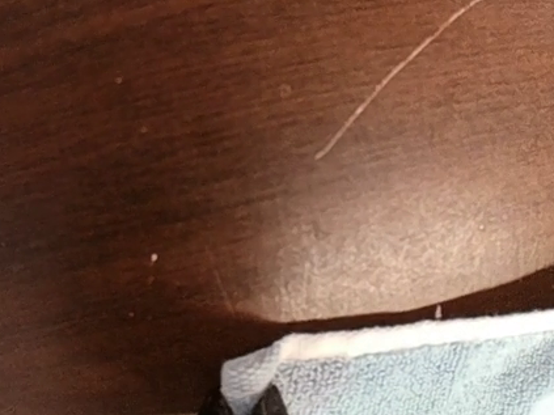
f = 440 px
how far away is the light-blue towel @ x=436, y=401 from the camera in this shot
Around 10.9 cm.

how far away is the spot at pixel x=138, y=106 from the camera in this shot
Around 7.4 cm.

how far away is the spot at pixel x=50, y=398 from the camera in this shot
Around 8.8 cm.

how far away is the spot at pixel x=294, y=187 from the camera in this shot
Around 8.6 cm.

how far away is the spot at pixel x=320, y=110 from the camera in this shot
Around 8.2 cm.

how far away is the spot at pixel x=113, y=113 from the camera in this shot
Around 7.3 cm.

